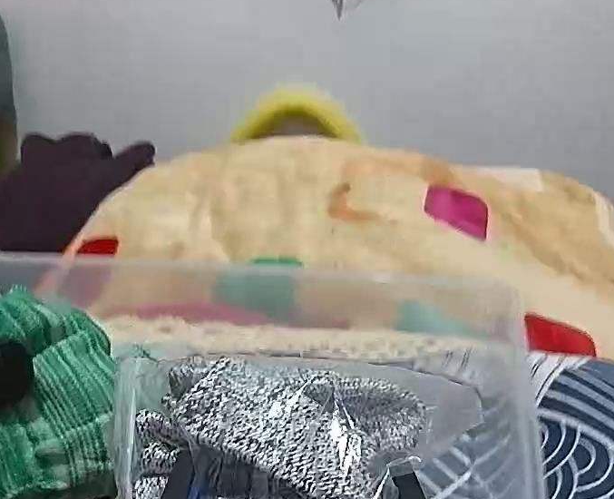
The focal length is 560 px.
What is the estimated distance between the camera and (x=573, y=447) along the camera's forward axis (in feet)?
0.667

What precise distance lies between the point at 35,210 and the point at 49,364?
62.8cm

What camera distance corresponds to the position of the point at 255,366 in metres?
0.130

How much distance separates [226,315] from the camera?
244 millimetres

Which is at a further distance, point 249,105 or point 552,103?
point 249,105

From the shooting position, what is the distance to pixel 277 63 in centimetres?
145.8

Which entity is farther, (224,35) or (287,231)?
(224,35)

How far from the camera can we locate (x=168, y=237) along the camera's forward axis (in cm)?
64.1

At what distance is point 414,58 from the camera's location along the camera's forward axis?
1393 millimetres

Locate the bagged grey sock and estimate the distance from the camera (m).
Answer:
[293, 458], 0.107 m

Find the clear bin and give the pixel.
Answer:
(521, 458)

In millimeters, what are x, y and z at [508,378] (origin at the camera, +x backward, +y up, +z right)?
(-172, -40, 66)

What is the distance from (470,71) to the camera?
4.524 ft

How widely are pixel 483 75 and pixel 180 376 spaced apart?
1429 millimetres

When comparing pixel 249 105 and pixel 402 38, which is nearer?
pixel 402 38

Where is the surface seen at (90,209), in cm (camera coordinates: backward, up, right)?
(-73.2, 6.2, -29.5)

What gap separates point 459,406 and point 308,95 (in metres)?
1.432

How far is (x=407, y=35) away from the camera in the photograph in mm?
1369

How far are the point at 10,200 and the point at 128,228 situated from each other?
20.6 cm
